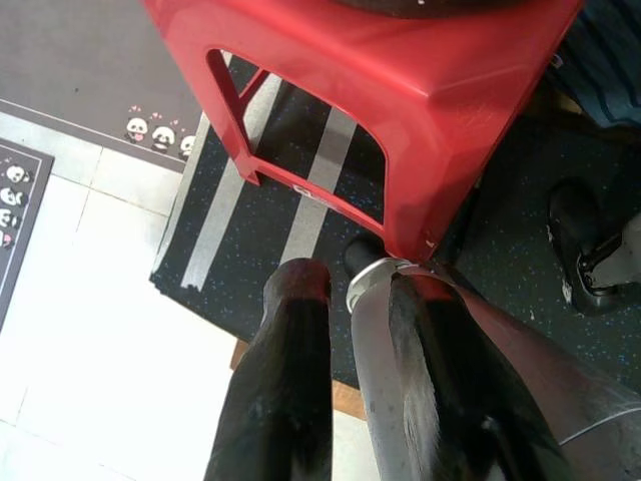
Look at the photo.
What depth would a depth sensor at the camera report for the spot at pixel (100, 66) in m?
0.713 m
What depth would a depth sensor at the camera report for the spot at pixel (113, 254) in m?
0.734 m
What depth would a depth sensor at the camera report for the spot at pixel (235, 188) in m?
0.679 m
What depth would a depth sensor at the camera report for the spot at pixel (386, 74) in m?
0.212 m
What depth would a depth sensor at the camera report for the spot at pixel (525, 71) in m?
0.209 m
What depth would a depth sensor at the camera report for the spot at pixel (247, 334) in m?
0.671 m
